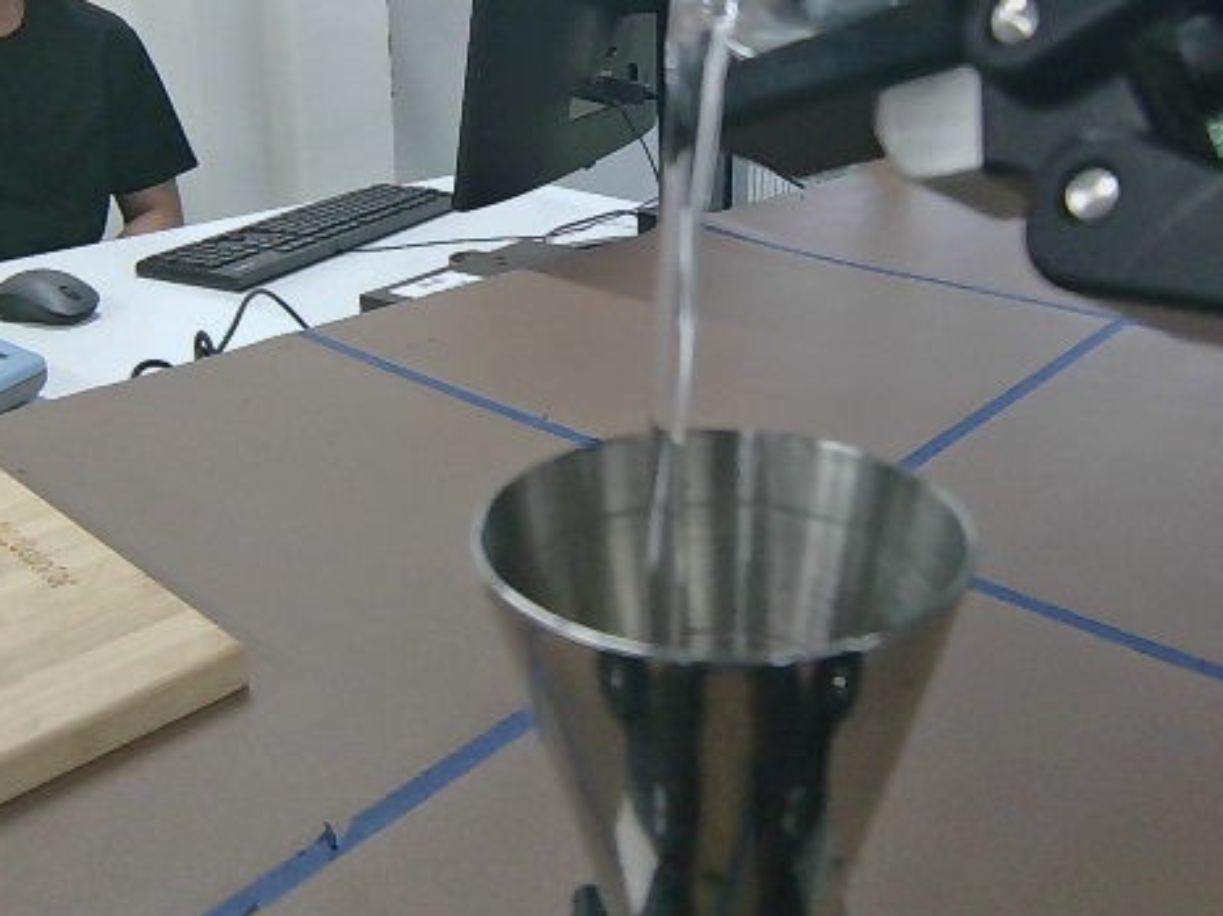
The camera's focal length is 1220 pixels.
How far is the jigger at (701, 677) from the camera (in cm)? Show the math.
True size ~ 6.4 cm
Edges: (528, 677), (927, 677)
Size in pixels = 927 - 528 = 399 px
Depth = focal length * true size / size in pixels = 1220 * 6.4 / 399 = 19.6 cm
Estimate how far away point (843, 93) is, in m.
0.132
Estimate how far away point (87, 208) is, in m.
1.645
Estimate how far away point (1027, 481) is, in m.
0.601
